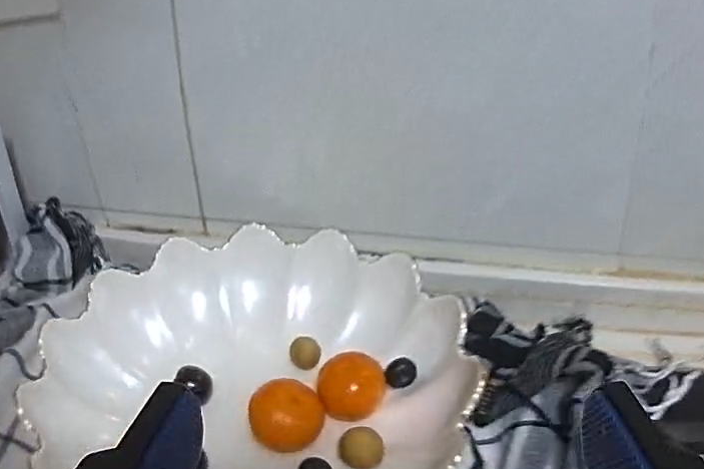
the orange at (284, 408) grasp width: 1.8in
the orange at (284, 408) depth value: 13.9in
